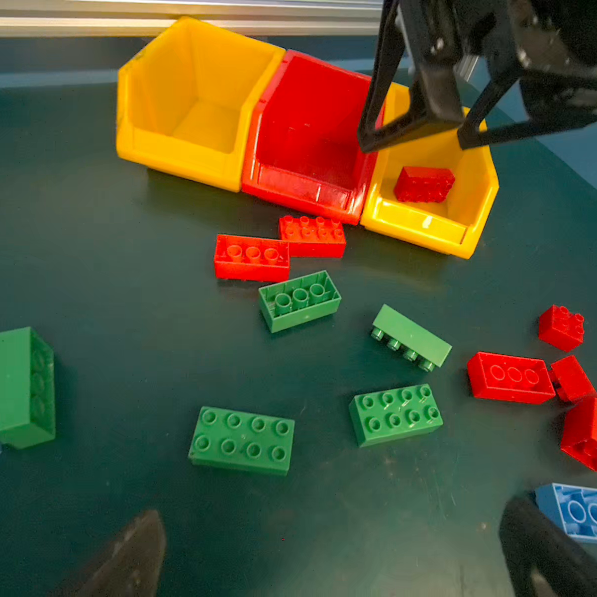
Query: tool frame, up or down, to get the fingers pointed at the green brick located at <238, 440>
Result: Down.
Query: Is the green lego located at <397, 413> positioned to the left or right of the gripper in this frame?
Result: Right.
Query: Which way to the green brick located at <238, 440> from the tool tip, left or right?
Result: Left.
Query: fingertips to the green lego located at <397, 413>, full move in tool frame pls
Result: Right: 5.5 centimetres, down: 7.4 centimetres, forward: 13.0 centimetres.
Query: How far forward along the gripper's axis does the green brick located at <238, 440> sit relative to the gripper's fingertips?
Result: ~10.3 centimetres.
